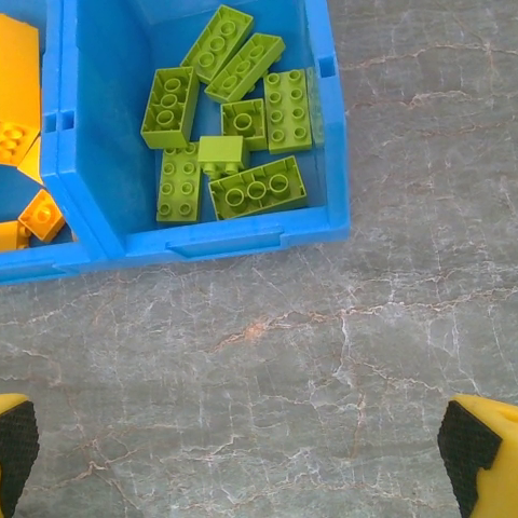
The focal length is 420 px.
how far left or right do the fingers have to go to be in line with the orange legos @ (8,86)
Roughly is fine.
Left: 172 mm.
Does the end effector need a leftward or rightward shift to align with the blue bin @ (212,244)?
Left.
How far into the scene is the orange legos @ (8,86), counting from the camera? Roughly is fine.
314 mm.
